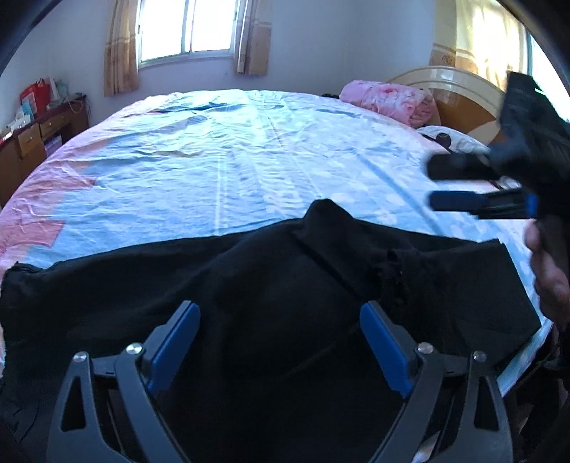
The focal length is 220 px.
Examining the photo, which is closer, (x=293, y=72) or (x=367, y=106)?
(x=367, y=106)

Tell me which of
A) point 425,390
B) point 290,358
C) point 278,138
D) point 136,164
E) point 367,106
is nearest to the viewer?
point 425,390

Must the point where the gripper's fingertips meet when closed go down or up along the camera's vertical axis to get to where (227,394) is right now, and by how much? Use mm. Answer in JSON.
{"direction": "down", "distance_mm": 45}

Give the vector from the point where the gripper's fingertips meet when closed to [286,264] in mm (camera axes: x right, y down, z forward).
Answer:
(6, -20, 23)

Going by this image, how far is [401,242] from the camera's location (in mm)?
193

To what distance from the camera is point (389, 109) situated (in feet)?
3.052

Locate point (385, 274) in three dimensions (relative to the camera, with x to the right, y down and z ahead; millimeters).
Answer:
(79, 23, 146)

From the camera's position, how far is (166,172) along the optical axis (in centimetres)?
27.3

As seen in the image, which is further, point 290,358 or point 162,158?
point 162,158

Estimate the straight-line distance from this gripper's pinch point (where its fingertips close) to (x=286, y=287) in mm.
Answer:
13

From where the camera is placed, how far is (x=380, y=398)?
95 millimetres

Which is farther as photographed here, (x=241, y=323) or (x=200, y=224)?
(x=200, y=224)

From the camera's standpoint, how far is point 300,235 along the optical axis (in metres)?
0.172

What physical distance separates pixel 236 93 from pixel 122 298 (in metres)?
1.127

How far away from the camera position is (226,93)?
2.893 ft

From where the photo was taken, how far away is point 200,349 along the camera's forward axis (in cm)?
10.5

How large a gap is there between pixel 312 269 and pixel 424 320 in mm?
91

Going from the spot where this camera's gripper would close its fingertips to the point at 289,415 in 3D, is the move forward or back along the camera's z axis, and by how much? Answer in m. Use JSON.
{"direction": "back", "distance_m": 0.041}

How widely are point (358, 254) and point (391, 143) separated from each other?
498mm

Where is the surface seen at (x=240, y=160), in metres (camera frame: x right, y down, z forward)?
(-0.058, -0.125, 0.311)

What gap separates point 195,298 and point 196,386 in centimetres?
5.4

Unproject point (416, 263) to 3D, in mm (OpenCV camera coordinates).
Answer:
(106, 16, 144)

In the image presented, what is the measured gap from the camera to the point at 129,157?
0.294 metres

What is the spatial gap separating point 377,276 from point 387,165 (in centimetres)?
30.8

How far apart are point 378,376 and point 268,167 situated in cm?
28.6

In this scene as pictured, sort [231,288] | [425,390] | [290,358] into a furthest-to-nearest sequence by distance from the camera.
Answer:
[231,288] > [290,358] > [425,390]

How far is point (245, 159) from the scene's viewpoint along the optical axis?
1.039ft
